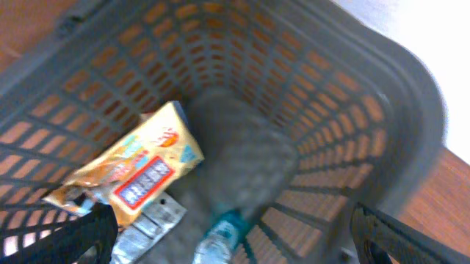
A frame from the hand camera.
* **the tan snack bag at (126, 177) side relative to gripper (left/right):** left
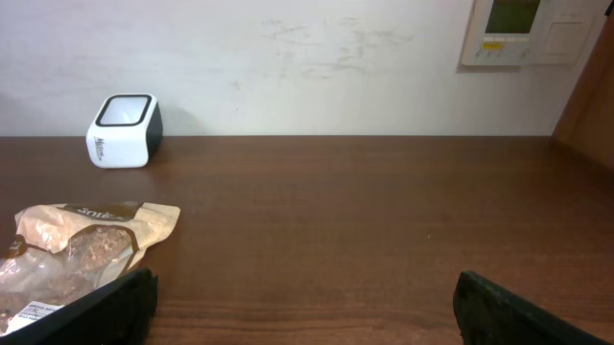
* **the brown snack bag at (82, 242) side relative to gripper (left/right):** left
